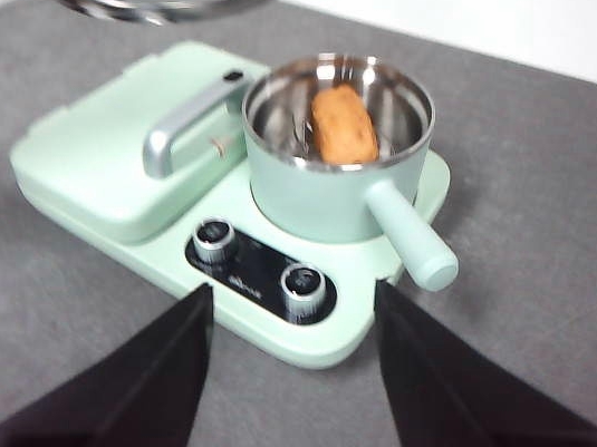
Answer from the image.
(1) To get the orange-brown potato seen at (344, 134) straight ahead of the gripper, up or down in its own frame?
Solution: down
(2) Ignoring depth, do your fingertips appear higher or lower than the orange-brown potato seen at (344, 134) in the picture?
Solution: lower
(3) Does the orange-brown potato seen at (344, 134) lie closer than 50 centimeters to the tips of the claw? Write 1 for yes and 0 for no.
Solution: 1
